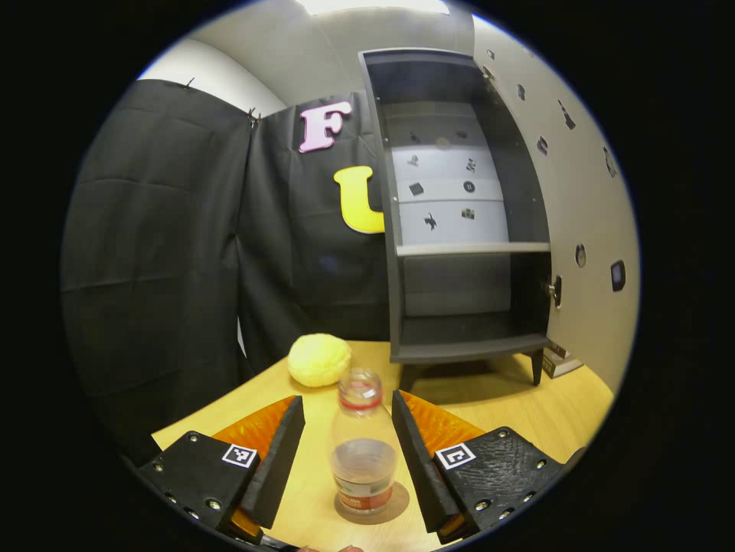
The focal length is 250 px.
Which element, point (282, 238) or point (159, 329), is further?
point (282, 238)

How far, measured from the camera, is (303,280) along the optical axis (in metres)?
1.04

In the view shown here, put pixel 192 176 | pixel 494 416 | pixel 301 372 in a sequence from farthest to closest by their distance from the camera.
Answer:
pixel 192 176, pixel 301 372, pixel 494 416

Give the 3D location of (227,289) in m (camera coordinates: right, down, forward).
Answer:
(-0.695, 0.075, 1.065)

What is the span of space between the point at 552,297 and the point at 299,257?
3.141 ft

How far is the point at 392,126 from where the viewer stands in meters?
0.71

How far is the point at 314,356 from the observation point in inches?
22.74

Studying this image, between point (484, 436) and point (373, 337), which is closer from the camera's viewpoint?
point (484, 436)

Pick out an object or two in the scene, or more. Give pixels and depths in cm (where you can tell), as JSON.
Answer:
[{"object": "coaster", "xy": [395, 504]}, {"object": "cabinet", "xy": [464, 230], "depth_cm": 72.2}, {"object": "wooden table", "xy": [533, 418]}]

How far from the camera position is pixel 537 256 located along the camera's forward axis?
1.648 ft

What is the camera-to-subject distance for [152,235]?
2.279 feet

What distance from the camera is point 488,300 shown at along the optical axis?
75.0 centimetres

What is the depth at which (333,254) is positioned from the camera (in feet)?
3.25

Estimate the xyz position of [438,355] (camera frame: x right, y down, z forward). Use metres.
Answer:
(0.142, 0.175, 0.442)

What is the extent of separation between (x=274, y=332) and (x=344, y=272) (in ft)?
1.64

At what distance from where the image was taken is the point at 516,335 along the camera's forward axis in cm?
48.0

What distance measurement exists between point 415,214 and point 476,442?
0.73 meters

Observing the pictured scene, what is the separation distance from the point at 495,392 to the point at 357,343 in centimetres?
61.0
